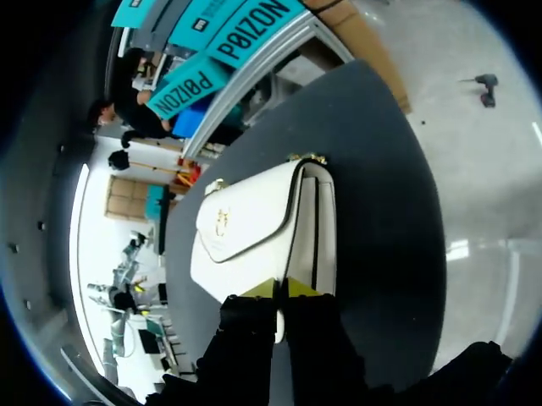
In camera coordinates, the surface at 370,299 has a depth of 114mm.
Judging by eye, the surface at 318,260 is 130mm from the camera.
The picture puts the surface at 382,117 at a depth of 124mm.
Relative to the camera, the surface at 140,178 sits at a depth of 2755mm.
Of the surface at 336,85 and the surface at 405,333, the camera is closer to the surface at 405,333.
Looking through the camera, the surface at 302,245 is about 131mm away.
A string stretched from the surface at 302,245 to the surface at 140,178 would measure 3910mm.
